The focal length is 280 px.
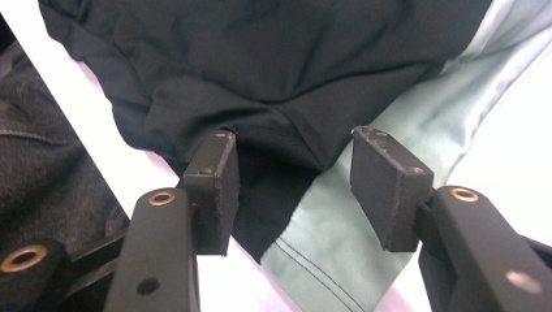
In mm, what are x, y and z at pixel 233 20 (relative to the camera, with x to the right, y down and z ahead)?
(-21, -69, 143)

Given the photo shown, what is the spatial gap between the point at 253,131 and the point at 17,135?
7.47 inches

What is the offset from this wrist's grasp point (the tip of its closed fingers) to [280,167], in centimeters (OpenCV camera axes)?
(-0.7, -0.1, 1.4)

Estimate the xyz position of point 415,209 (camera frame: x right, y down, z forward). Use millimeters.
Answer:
(38, 15, 76)

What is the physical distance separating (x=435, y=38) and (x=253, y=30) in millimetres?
79

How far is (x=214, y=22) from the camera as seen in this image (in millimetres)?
152

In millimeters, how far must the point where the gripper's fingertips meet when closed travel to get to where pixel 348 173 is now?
28

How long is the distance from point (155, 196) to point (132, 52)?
13.9 centimetres

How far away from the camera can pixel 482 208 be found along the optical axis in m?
0.066

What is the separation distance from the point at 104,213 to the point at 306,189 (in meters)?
0.157

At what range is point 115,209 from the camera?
0.202m

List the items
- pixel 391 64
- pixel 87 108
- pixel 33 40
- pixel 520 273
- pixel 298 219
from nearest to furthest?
pixel 520 273, pixel 391 64, pixel 298 219, pixel 87 108, pixel 33 40

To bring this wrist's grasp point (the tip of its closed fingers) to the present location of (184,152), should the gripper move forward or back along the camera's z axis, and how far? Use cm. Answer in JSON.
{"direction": "forward", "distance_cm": 3.2}

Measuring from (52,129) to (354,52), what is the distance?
247mm

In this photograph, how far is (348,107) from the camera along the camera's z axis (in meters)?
0.110

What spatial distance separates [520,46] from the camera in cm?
13.4

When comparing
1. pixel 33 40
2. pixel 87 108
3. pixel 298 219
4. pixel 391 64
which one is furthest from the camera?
pixel 33 40

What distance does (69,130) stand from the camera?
0.233 m

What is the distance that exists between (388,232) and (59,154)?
9.33 inches

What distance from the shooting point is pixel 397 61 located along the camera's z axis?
10.6 centimetres

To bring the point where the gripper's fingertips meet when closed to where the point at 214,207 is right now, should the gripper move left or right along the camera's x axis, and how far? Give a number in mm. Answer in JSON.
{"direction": "left", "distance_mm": 25}

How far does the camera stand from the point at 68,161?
21.4 centimetres

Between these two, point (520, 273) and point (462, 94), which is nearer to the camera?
point (520, 273)

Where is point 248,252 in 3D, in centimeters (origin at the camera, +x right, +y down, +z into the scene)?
(-1.3, 4.6, 13.2)

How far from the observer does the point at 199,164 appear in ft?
0.265

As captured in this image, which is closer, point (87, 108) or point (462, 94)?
point (462, 94)

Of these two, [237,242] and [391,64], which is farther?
[237,242]
